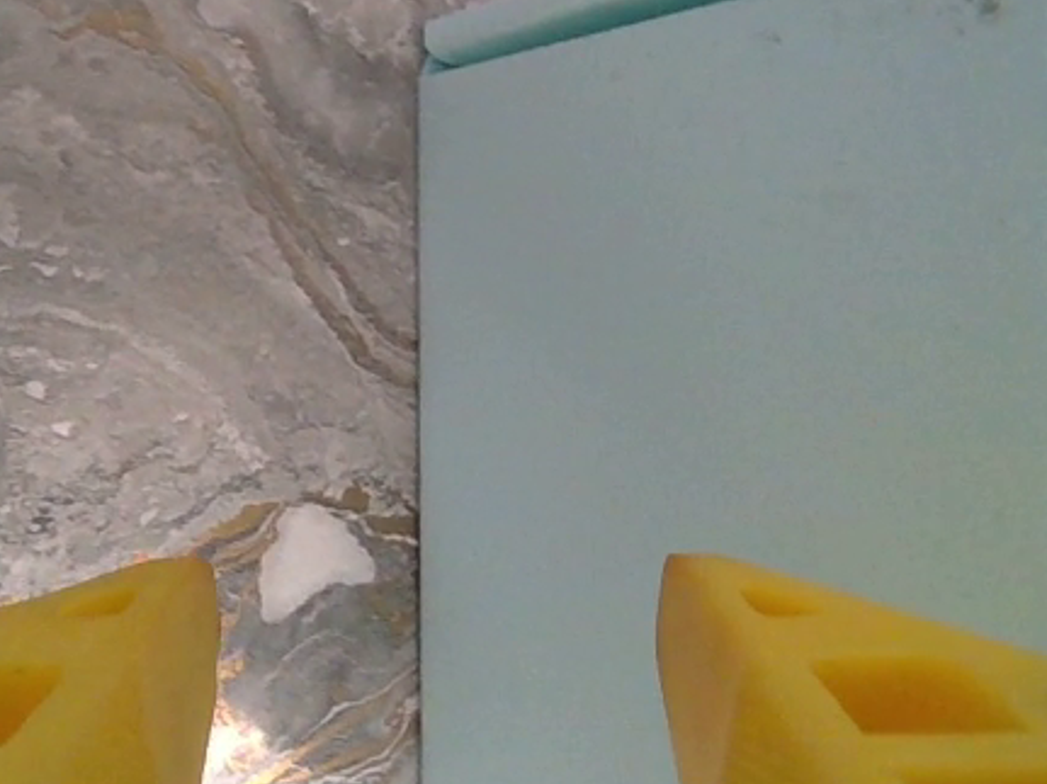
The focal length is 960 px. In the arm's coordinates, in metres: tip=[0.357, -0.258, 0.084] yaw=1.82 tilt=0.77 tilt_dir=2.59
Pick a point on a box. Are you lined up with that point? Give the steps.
Box: at (727, 401)
Going straight down, the gripper lands at: (190, 500)
Gap right in the picture ≈ 0.048 m
Gap up in the picture ≈ 0.018 m
Picture right, in the arm's axes = (cos(yaw), sin(yaw)) = (cos(1.82), sin(1.82)) = (-0.247, 0.969)
Picture up, in the arm's axes = (-sin(yaw), cos(yaw)) = (-0.969, -0.247)
Move = gap right × picture right + gap up × picture up = 0.048 × (-0.247, 0.969) + 0.018 × (-0.969, -0.247) = (-0.029, 0.042) m
Target = tip + move = (0.357, -0.258) + (-0.029, 0.042) = (0.328, -0.216) m
Distance to move = √((-0.029)² + 0.042²) = 0.051 m
Lined up (within 0.02 m)? 0.051 ≥ 0.02, so no
